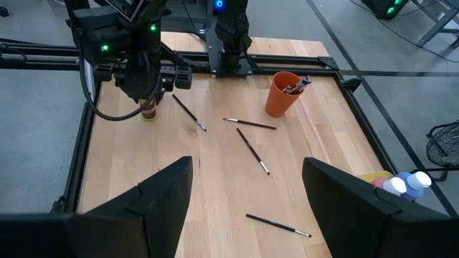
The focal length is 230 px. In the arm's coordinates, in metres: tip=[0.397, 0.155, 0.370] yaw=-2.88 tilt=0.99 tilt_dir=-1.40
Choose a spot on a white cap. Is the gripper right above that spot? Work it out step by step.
White cap: pixel (418, 180)
Where the gripper would land: below the picture
Offset right in the picture ≈ 0.361 m
Offset up in the picture ≈ 0.115 m
Picture right, in the arm's axes = (cos(yaw), sin(yaw)) = (cos(-2.88), sin(-2.88)) = (-0.966, -0.259)
Picture up, in the arm's axes = (-sin(yaw), cos(yaw)) = (0.259, -0.966)
Move = offset right * picture right + offset up * picture up = 0.361 * (-0.966, -0.259) + 0.115 * (0.259, -0.966) = (-0.319, -0.205) m
New position = tip + move = (0.397, 0.155) + (-0.319, -0.205) = (0.078, -0.050) m
Length of the move = sqrt((-0.319)^2 + (-0.205)^2) = 0.379 m
Lined up (within 0.02 m)? 0.379 >= 0.02, so no
